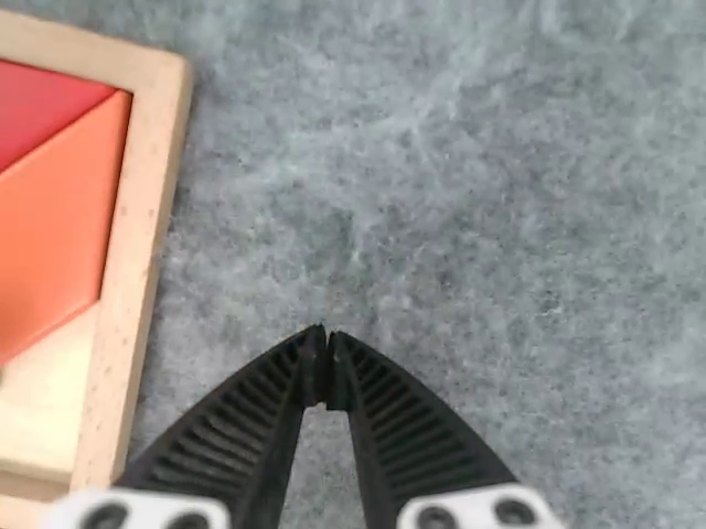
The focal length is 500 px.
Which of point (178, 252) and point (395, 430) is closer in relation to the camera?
point (395, 430)

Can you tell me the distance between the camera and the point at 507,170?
0.402 ft

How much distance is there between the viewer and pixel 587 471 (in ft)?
0.446

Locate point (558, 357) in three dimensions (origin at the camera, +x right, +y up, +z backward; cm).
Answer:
(5.5, -2.6, -13.1)

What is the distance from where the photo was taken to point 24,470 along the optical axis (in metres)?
0.132

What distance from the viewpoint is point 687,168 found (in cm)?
12.3

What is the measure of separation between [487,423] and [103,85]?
0.406 feet

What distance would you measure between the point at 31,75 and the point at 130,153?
26mm

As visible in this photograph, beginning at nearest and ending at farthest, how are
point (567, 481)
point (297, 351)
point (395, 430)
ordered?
1. point (395, 430)
2. point (297, 351)
3. point (567, 481)

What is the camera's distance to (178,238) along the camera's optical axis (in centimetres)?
12.4

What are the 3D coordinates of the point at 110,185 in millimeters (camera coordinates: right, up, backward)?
(-53, 16, -112)

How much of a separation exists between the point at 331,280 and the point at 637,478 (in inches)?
3.92

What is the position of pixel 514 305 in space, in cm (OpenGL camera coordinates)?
(4.3, -1.2, -12.8)

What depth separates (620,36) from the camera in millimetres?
118

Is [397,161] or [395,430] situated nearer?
[395,430]

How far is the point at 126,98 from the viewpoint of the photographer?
10.9cm

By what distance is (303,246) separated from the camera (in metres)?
0.124

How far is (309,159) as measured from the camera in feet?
0.396

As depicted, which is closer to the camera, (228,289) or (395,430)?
(395,430)

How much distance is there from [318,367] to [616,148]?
0.089 meters

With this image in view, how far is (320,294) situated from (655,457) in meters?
0.101

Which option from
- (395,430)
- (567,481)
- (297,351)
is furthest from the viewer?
(567,481)
